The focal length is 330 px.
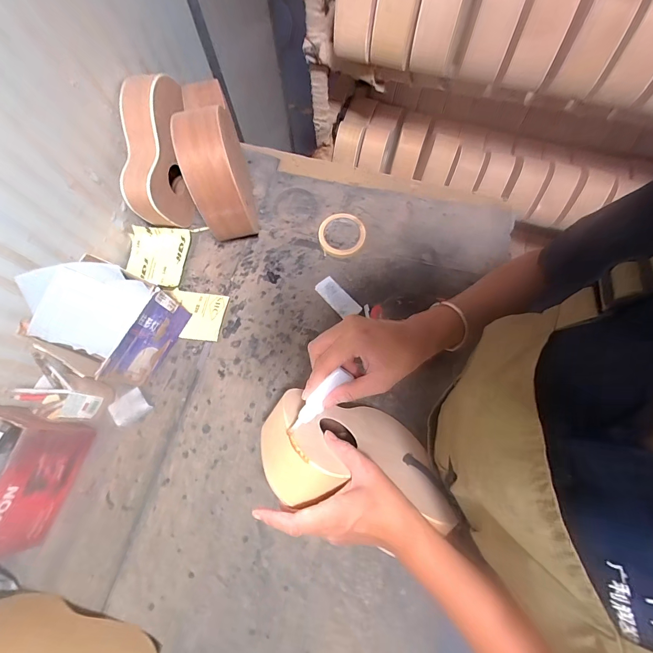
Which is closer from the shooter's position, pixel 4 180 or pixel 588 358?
pixel 588 358

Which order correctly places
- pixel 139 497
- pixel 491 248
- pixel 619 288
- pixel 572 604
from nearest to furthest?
pixel 572 604, pixel 619 288, pixel 139 497, pixel 491 248

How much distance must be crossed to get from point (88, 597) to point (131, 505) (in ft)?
0.455

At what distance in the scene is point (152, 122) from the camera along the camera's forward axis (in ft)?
1.912

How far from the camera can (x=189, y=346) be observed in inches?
25.75

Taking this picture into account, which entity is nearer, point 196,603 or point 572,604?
point 572,604

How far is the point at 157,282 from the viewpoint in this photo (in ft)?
2.252

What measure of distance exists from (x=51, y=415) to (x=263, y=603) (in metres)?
0.461

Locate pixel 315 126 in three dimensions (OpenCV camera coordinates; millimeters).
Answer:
(-28, -520, 858)

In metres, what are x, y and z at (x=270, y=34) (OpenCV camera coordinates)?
(-0.183, -0.944, 1.069)

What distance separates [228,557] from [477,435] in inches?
19.40

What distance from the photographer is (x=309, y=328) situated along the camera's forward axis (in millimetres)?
664

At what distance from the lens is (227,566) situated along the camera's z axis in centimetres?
54.0

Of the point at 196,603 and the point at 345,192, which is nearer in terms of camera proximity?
the point at 196,603

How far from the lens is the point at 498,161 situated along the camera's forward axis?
2.805 feet

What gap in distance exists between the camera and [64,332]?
1.850ft

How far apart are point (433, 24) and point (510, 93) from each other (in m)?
0.187

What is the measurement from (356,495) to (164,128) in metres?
0.680

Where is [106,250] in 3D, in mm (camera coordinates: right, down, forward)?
(-447, -155, 670)

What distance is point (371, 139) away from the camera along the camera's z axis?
2.795 ft

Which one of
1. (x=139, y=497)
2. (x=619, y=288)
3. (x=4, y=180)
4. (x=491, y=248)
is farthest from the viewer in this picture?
(x=491, y=248)

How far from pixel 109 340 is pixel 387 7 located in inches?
27.86

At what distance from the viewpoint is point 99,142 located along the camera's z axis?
1.941 feet
